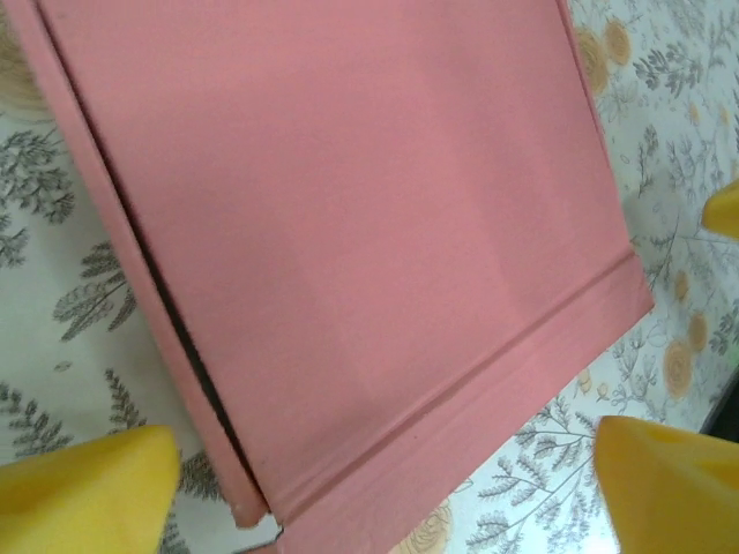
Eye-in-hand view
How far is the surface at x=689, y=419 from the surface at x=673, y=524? Approximately 11.3 inches.
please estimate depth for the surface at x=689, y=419 Approximately 11.7 inches.
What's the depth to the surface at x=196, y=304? Approximately 4.1 inches.
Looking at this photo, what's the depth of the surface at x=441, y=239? Approximately 5.7 inches.
